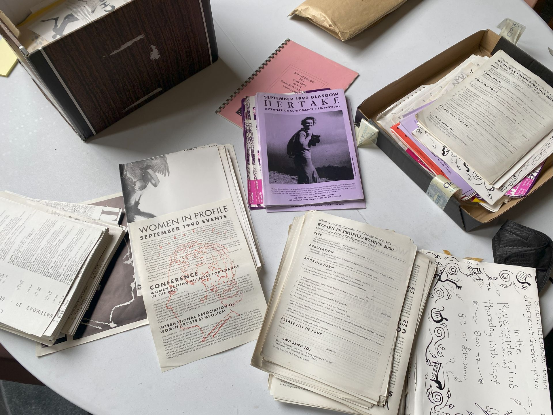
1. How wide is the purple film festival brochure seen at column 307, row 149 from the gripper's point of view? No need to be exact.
Around 0.2 m
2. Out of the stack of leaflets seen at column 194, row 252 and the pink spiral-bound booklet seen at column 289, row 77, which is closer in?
The stack of leaflets
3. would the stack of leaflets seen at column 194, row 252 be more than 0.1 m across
Yes
